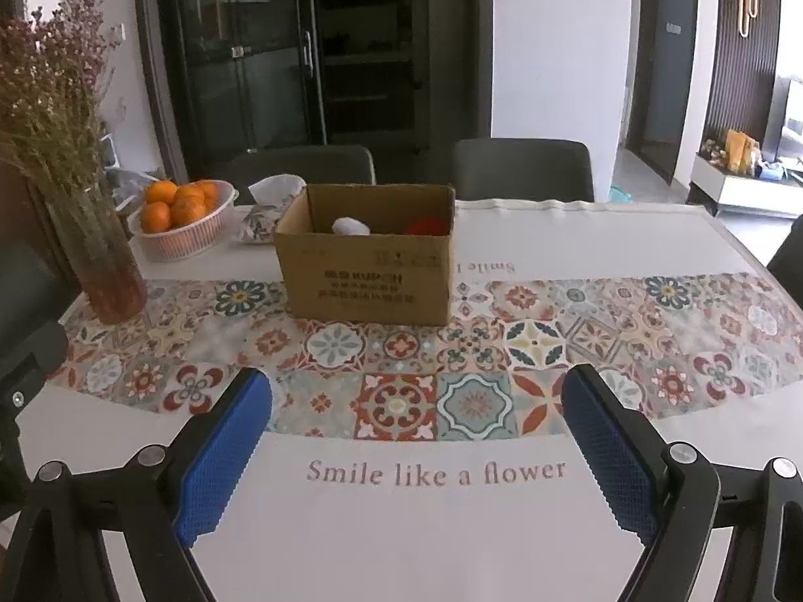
Input: Tell me if the open cardboard box is wider than 150 millimetres. Format: JSON
Output: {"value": true}
Input: The floral tissue pouch and the table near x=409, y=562: which of them is farther from the lens? Format: JSON
Output: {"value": "floral tissue pouch"}
Input: i need the depth for the open cardboard box
Give it in mm. Format: JSON
Output: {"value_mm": 526}
Input: Judging from the image, how far is the table from the open cardboard box near x=366, y=276? Give it in mm. Format: JSON
Output: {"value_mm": 349}
